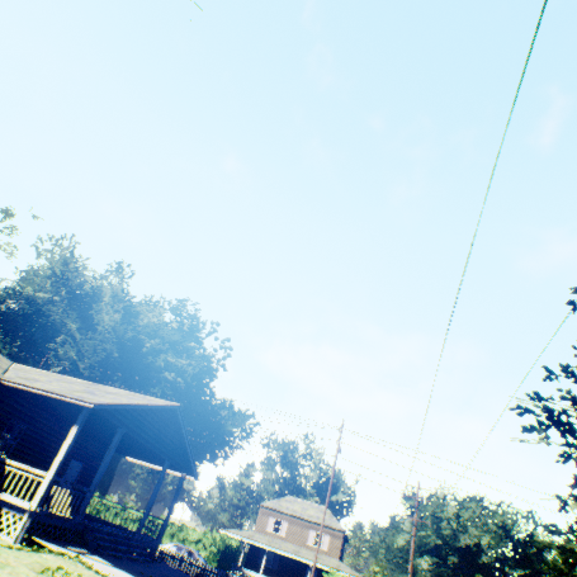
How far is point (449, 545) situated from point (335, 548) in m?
42.7

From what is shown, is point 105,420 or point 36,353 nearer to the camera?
point 105,420

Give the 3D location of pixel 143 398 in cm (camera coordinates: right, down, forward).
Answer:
(-665, 512, 1766)

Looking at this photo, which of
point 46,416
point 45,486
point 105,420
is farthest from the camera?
point 46,416

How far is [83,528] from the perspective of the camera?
13.9 m

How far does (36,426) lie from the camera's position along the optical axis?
17.3 meters

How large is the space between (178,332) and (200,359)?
20.2ft

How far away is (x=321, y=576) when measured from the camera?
43292mm

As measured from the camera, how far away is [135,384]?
60.7 metres

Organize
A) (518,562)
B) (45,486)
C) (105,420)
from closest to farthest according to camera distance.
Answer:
1. (45,486)
2. (105,420)
3. (518,562)

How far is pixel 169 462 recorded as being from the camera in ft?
63.8

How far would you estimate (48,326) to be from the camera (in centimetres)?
5934

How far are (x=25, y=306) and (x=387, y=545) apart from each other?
77320mm

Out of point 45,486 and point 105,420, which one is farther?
point 105,420

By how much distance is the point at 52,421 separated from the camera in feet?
59.6

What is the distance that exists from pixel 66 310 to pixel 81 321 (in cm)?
293

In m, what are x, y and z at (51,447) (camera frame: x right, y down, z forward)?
(-11.51, 7.74, 18.22)

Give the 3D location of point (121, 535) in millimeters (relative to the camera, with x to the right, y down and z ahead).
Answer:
(-7172, 10605, 16051)

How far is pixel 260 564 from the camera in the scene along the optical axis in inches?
1752

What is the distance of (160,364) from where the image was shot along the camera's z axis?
6185cm

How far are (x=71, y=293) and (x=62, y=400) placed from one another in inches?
2344

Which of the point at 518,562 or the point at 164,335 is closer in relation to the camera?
the point at 164,335

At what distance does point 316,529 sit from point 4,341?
57.5 m
